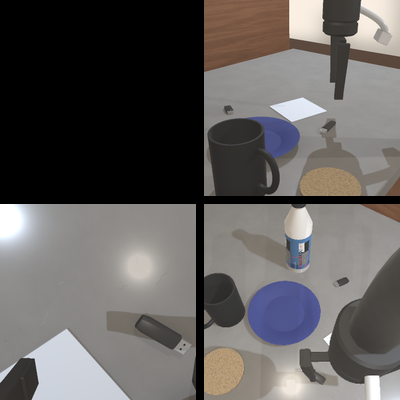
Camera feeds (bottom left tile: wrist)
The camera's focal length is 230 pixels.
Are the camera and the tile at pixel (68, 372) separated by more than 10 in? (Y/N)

N

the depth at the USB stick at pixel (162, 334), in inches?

7.4

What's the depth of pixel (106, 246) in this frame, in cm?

17.4

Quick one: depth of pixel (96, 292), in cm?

18.8

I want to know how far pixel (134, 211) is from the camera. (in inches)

6.4

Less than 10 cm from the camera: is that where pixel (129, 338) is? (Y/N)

N

